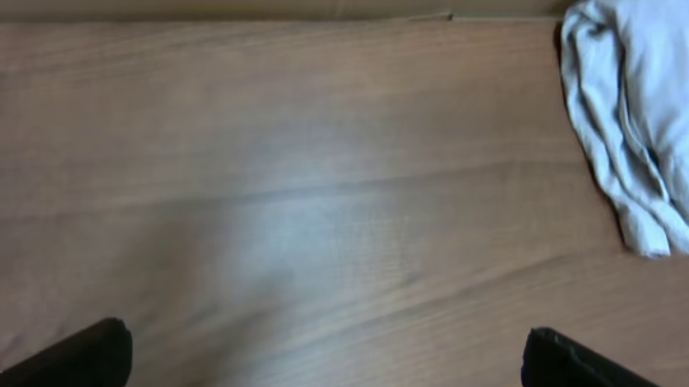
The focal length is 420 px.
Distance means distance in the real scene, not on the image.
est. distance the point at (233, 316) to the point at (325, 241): 10.1 cm
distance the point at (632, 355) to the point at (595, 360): 45.6 cm
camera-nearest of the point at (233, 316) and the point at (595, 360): the point at (595, 360)
